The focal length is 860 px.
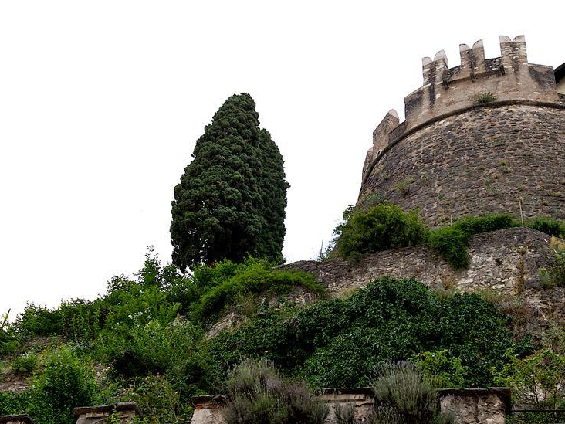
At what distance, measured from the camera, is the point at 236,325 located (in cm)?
1494

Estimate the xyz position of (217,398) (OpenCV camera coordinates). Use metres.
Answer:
(-0.73, 2.09, 9.67)

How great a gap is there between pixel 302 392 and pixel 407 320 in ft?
13.1

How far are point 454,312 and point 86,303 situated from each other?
8.74 m

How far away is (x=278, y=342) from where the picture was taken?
1334 centimetres

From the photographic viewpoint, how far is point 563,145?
2011cm

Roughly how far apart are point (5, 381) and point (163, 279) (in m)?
5.12

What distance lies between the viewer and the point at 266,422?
919 centimetres

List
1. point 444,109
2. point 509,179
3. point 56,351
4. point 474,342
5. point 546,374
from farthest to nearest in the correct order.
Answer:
point 444,109 > point 509,179 > point 56,351 > point 474,342 > point 546,374

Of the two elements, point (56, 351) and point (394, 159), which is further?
point (394, 159)

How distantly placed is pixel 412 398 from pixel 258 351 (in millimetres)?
4804

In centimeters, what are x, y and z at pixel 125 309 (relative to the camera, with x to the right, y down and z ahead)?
(-303, 188, 1684)

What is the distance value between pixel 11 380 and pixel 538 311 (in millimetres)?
9147

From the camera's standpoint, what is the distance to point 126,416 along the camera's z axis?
32.3 feet

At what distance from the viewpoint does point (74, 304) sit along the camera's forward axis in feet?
60.9

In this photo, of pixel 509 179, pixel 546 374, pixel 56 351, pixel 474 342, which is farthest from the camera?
pixel 509 179

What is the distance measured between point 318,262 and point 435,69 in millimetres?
9125

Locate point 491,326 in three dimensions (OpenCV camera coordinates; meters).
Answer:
(3.06, 1.67, 12.49)

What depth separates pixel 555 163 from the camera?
1940cm

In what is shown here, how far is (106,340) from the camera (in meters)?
15.6

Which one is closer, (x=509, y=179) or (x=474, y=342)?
(x=474, y=342)

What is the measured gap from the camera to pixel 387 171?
22028 millimetres
